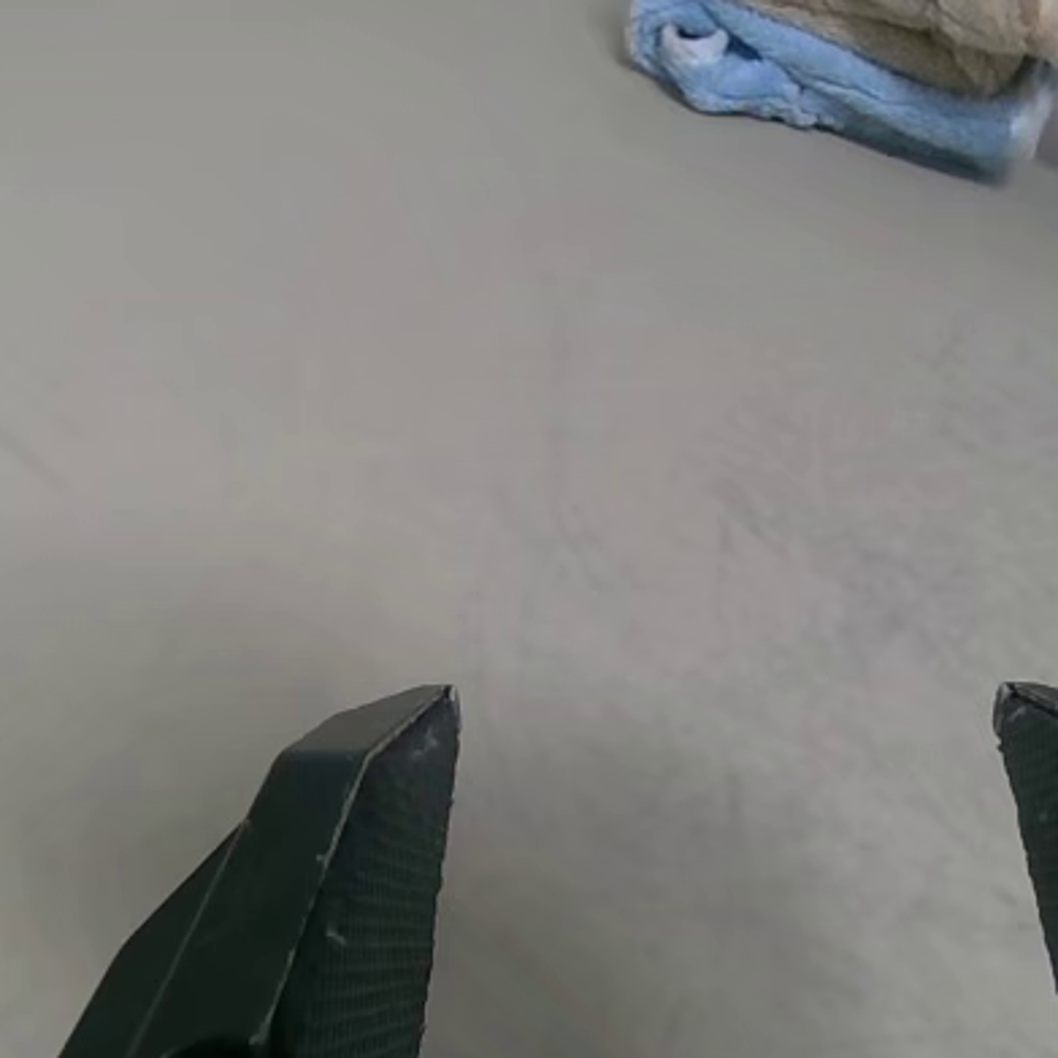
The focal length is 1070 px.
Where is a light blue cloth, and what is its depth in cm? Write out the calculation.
Location: (726, 58)
Opposite edges: (629, 30), (1040, 127)
Size in the image = sqrt((1040 - 629)^2 + (127 - 30)^2) = 422 px
True size ≈ 15.6 cm
Depth = focal length * true size / size in the image = 1070 * 15.6 / 422 = 39.6 cm
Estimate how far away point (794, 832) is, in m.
0.170
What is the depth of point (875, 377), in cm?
28.2
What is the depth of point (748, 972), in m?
0.151
